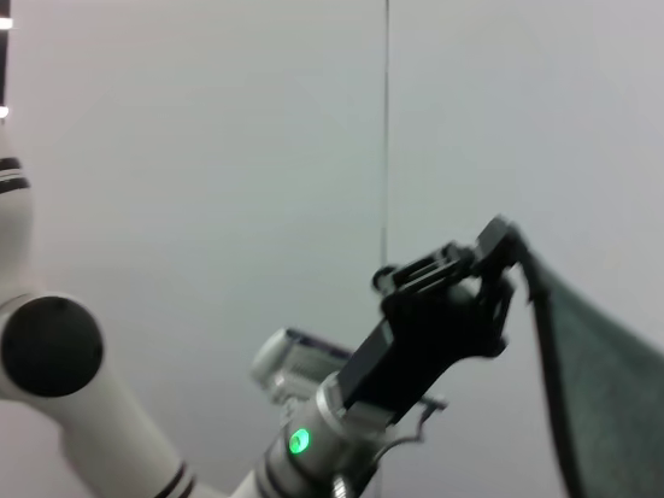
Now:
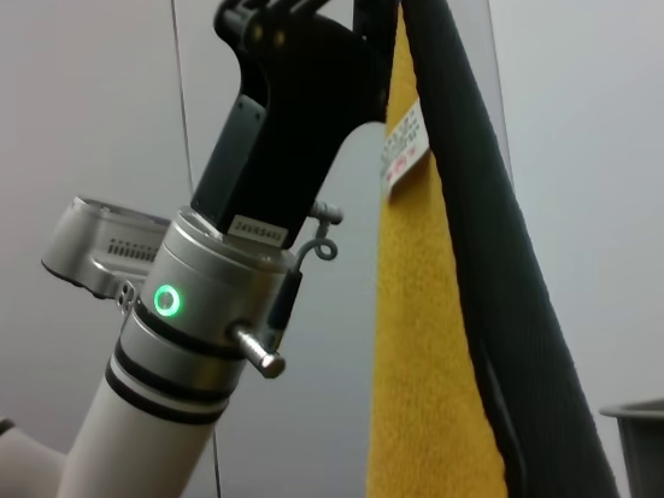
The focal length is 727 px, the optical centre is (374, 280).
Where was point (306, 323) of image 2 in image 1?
[471, 379]
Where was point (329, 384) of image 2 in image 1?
[487, 440]
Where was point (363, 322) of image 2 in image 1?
[527, 385]
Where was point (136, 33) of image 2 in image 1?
[351, 99]
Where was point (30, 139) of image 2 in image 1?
[253, 191]
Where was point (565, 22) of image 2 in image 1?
out of view
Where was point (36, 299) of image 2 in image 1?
[243, 330]
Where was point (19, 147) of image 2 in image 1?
[244, 198]
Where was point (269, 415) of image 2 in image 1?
[427, 461]
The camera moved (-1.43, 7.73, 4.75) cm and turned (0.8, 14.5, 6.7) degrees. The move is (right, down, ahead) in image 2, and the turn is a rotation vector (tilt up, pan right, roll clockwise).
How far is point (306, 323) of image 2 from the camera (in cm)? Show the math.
Same point in image 1: (471, 379)
Lens distortion: small
With the camera's turn undone = (471, 379) rotated by (-0.8, -14.5, -6.7) degrees = (298, 388)
Parallax in y = 388 - 323 = 65 px
Pixels from centre = 388 - 280 = 108 px
Depth = (focal length * move down - pixels from centre * move ahead) / parallax = (727 * 7.73 - 108 * 4.75) / 65 = (5619.71 - 513) / 65 = 5106.71 / 65 = 78.6 cm
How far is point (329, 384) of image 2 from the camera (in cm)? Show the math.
Same point in image 1: (487, 440)
Lens distortion: small
With the camera's turn undone = (487, 440) rotated by (-0.8, -14.5, -6.7) degrees = (321, 446)
Parallax in y = 446 - 384 = 62 px
Pixels from centre = 446 - 280 = 166 px
Depth = (focal length * move down - pixels from centre * move ahead) / parallax = (727 * 7.73 - 166 * 4.75) / 62 = (5619.71 - 788.5) / 62 = 4831.21 / 62 = 77.9 cm
